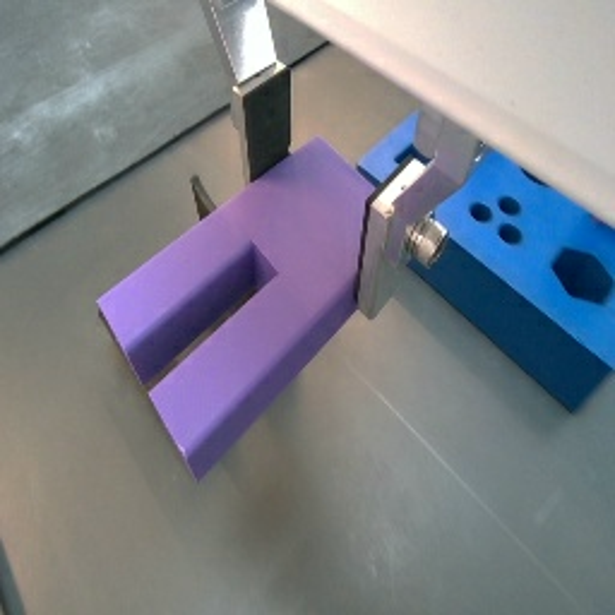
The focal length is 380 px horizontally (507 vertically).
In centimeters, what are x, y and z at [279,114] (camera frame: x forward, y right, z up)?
(14.9, -0.8, 5.8)

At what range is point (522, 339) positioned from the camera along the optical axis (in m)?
0.287

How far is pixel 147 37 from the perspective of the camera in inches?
17.01

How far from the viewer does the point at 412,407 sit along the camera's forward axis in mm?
287

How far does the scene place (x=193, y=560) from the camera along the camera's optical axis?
9.46 inches

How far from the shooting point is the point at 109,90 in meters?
0.412

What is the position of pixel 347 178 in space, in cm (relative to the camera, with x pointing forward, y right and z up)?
(15.5, 1.9, 4.0)

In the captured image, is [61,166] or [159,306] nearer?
[159,306]

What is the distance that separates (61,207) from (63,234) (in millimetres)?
25

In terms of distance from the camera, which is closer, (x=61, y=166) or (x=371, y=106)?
(x=61, y=166)

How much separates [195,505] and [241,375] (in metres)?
0.172

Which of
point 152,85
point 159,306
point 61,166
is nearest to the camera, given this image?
point 159,306

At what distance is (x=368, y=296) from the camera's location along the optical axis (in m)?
0.132

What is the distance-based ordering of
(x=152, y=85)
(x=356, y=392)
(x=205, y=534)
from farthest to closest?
(x=152, y=85) > (x=356, y=392) > (x=205, y=534)

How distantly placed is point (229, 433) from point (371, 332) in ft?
0.709

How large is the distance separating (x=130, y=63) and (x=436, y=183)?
0.433 metres

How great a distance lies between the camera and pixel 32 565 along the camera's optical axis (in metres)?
0.241

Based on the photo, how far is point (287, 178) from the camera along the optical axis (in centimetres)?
15.4

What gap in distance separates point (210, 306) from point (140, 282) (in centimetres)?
2.5

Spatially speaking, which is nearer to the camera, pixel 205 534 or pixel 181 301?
pixel 181 301

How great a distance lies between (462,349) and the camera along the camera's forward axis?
309 millimetres

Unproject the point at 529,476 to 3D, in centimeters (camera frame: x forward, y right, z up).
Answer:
(26.1, 16.1, -8.9)
